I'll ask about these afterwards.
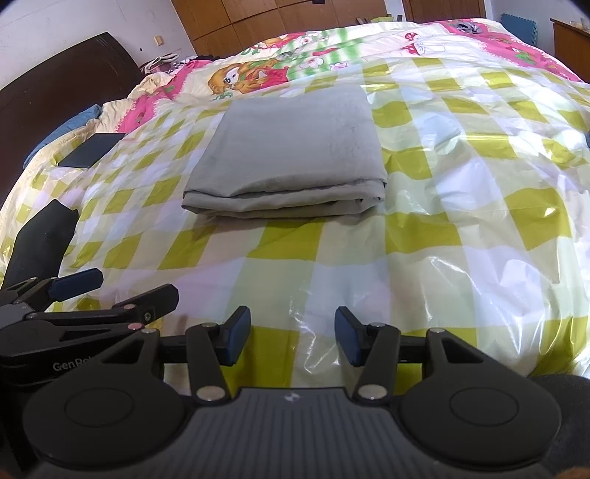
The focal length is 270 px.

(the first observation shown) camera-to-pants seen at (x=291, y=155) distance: 269 mm
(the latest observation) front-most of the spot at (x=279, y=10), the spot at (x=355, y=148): the spot at (x=355, y=148)
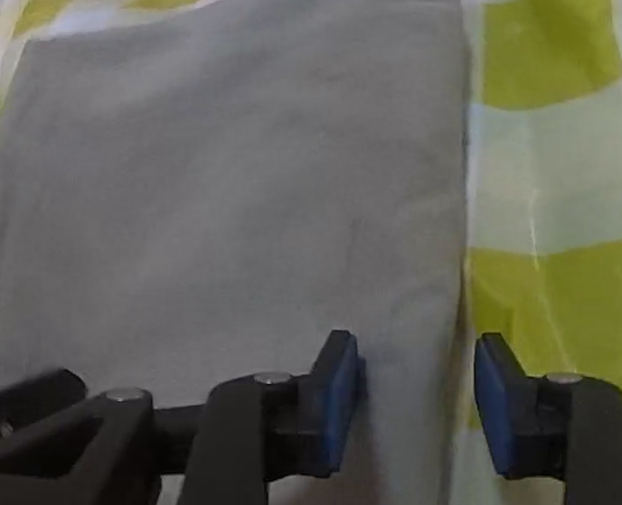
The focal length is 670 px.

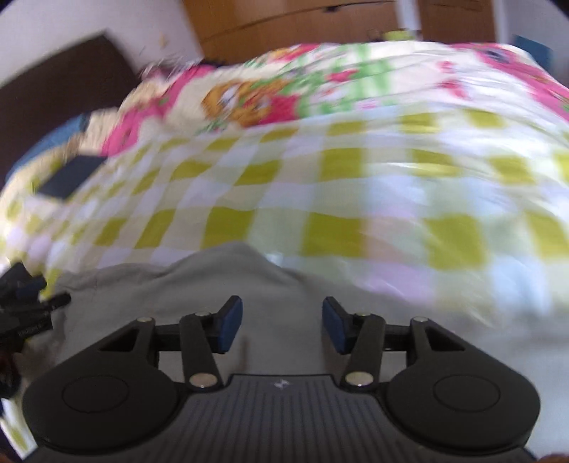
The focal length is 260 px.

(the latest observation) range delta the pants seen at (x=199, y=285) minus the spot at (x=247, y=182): -118 mm
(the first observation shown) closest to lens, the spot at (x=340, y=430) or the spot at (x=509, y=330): the spot at (x=340, y=430)
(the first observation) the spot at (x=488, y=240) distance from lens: 159 mm
